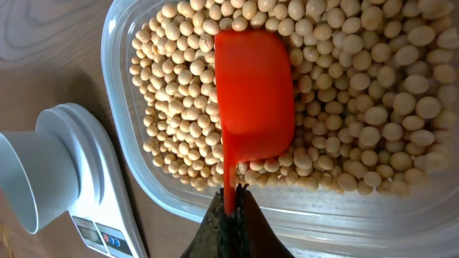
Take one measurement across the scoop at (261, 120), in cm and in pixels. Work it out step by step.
True size ~ 3.0 cm
Edges: (221, 123), (293, 118)
Apparent size = sqrt((293 - 221)**2 + (123 - 118)**2) = 72 px
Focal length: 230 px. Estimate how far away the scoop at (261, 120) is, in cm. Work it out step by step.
Distance from the camera = focal length * true size / apparent size = 230 * 3.0 / 72 = 9.6 cm
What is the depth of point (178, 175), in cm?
13.1
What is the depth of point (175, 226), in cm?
25.2
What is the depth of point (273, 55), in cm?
9.3
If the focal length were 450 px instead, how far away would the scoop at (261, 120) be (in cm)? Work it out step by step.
Distance from the camera = focal length * true size / apparent size = 450 * 3.0 / 72 = 18.8 cm
